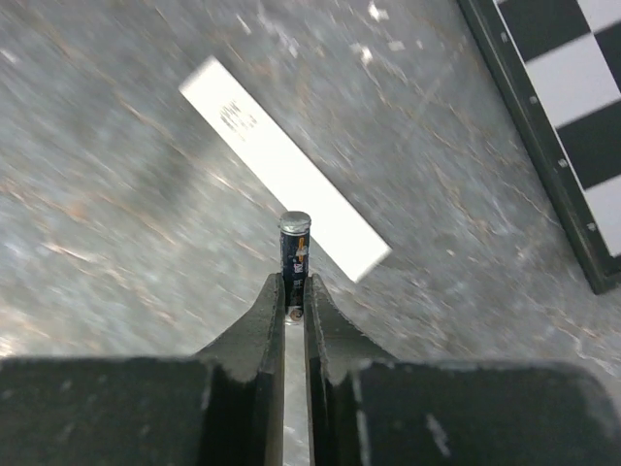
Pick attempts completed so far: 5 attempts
**Check whether the white labelled strip located at (284,168) measures more than 1.6 centimeters from side to side. Reply YES or NO.**
YES.

**What is the maximum extent of the white labelled strip located at (284,168)?**
Around 15.6 centimeters.

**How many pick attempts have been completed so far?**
5 pick attempts have been completed so far.

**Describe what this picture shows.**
A dark two-fingered gripper holds a small dark cylinder with a silvery end, which looks like a battery, above a grey marble-patterned surface with a white strip and part of a black-and-white checkered board on it.

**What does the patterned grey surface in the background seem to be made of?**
Marble or marble-look material

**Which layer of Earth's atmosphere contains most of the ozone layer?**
Most of the ozone layer is in the stratosphere.

**Checking: how far is the white labelled strip located at (284,168) from my camera right now?**
Around 24.3 centimeters.

